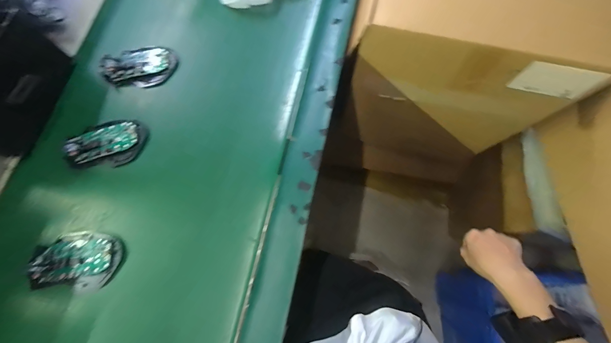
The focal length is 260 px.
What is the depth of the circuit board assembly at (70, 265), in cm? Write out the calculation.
Opposite edges: (29, 261), (124, 260)
Physical size ≈ 13.0 cm
Size in pixels = sqrt((124 - 29)^2 + (261 - 260)^2) = 95 px
Distance from the camera = focal length * physical size / size in pixels = 260 * 13.0 / 95 = 35.6 cm
